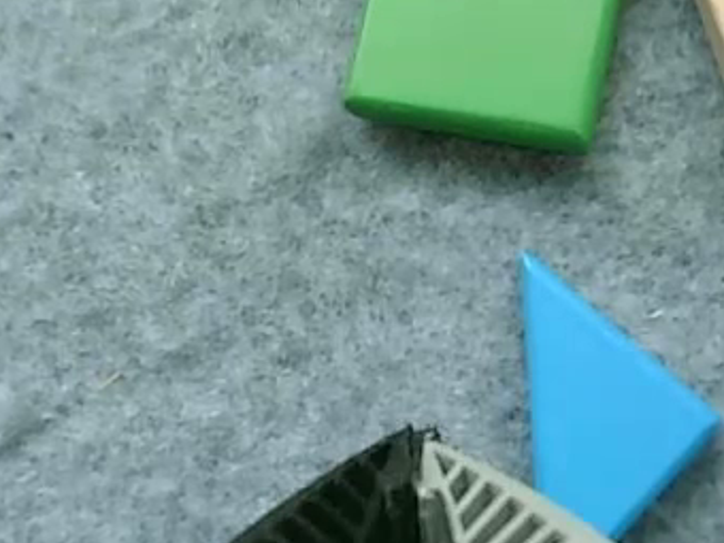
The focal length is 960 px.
Q1. Checking: how far is the small blue triangle at (603, 409) from the green square at (497, 3)? Use meters. No need to be exact. Digits only.
A1. 0.06

Q2. Tell me how far into the scene the green square at (497, 3) sits, measured from the camera. Use meters. No need to be exact. Digits only.
A2. 0.13

Q3. Need depth of the small blue triangle at (603, 409) from the camera. Use meters. No need to be exact. Digits only.
A3. 0.12

